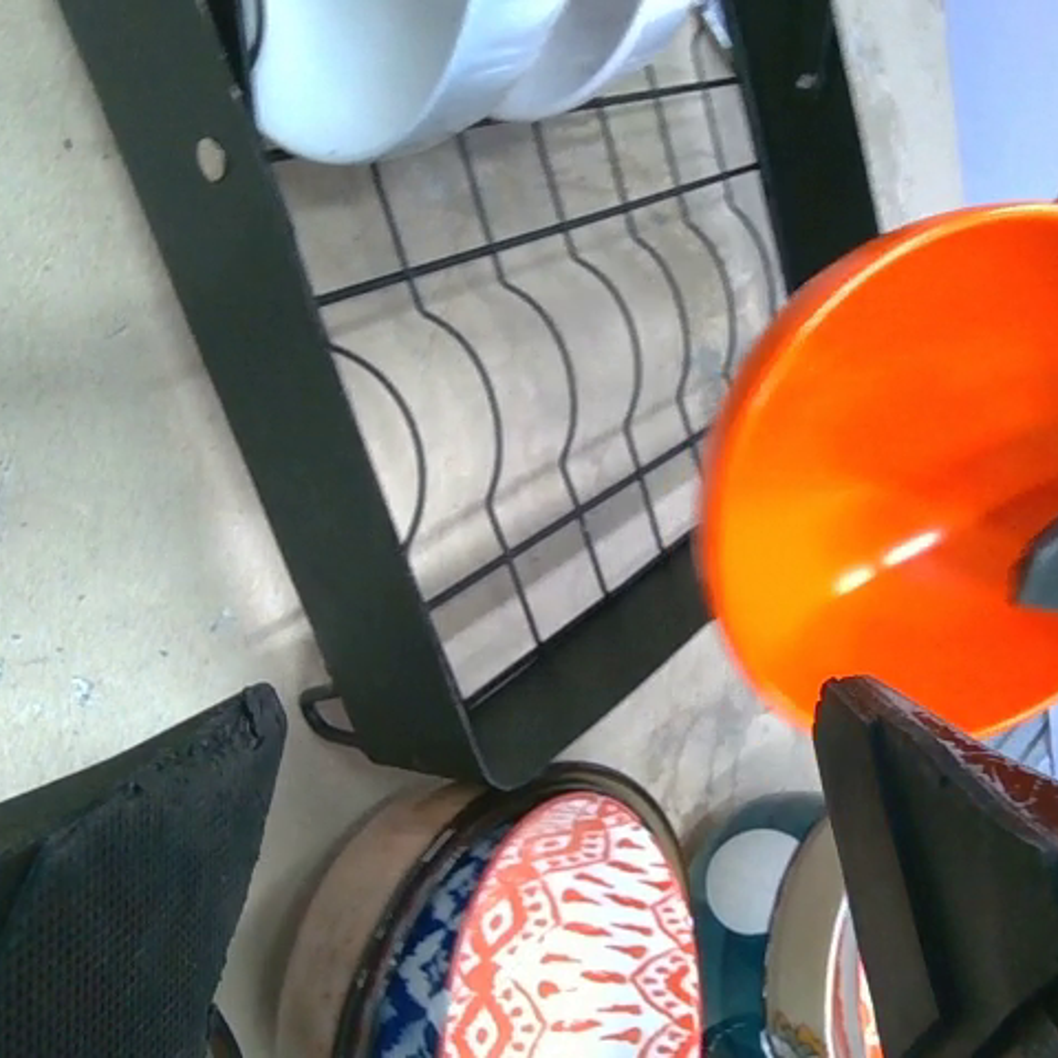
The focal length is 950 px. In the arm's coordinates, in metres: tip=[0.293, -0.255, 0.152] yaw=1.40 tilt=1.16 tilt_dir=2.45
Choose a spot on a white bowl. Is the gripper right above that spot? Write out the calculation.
White bowl: at (378, 71)
Going straight down, the gripper lands at: (163, 666)
Error right in the picture: about 0.004 m
Error up in the picture: about 0.131 m
Picture right, in the arm's axes = (cos(yaw), sin(yaw)) = (cos(1.40), sin(1.40)) = (0.170, 0.985)
Picture up, in the arm's axes = (-sin(yaw), cos(yaw)) = (-0.985, 0.170)
Move = error right * picture right + error up * picture up = 0.004 * (0.170, 0.985) + 0.131 * (-0.985, 0.170) = (-0.128, 0.026) m
Target = tip + move = (0.293, -0.255) + (-0.128, 0.026) = (0.165, -0.229) m
Distance to move = sqrt((-0.128)^2 + 0.026^2) = 0.131 m
Lined up (within 0.02 m)? 0.131 >= 0.02, so no
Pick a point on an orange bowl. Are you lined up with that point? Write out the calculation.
Orange bowl: at (995, 353)
Going straight down, the gripper lands at: (163, 666)
Error right in the picture: about 0.087 m
Error up in the picture: about 0.068 m
Picture right, in the arm's axes = (cos(yaw), sin(yaw)) = (cos(1.40), sin(1.40)) = (0.170, 0.985)
Picture up, in the arm's axes = (-sin(yaw), cos(yaw)) = (-0.985, 0.170)
Move = error right * picture right + error up * picture up = 0.087 * (0.170, 0.985) + 0.068 * (-0.985, 0.170) = (-0.052, 0.097) m
Target = tip + move = (0.293, -0.255) + (-0.052, 0.097) = (0.241, -0.158) m
Distance to move = sqrt((-0.052)^2 + 0.097^2) = 0.110 m
Lined up (within 0.02 m)? 0.110 >= 0.02, so no
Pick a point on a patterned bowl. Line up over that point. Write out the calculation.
Patterned bowl: at (578, 957)
Going straight down, the gripper lands at: (163, 666)
Error right in the picture: about 0.093 m
Error up in the picture: about -0.082 m
Picture right, in the arm's axes = (cos(yaw), sin(yaw)) = (cos(1.40), sin(1.40)) = (0.170, 0.985)
Picture up, in the arm's axes = (-sin(yaw), cos(yaw)) = (-0.985, 0.170)
Move = error right * picture right + error up * picture up = 0.093 * (0.170, 0.985) + (-0.082) * (-0.985, 0.170) = (0.097, 0.078) m
Target = tip + move = (0.293, -0.255) + (0.097, 0.078) = (0.390, -0.177) m
Distance to move = sqrt(0.097^2 + 0.078^2) = 0.124 m
Lined up to begin with (within 0.02 m)? 0.124 >= 0.02, so no
